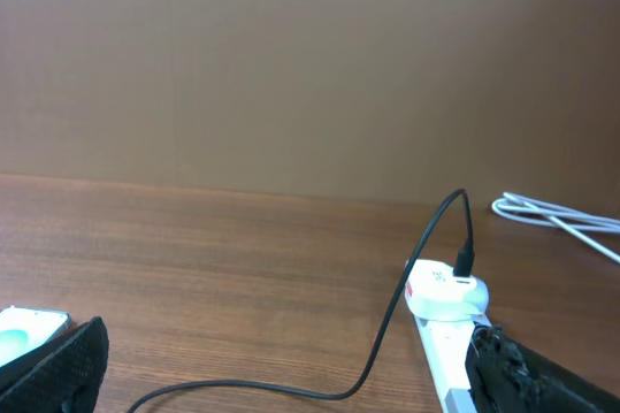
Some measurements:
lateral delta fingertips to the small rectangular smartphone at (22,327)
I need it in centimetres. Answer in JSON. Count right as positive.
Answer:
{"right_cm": -23.7}
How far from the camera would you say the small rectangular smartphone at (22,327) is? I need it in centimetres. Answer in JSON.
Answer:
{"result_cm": 32.8}
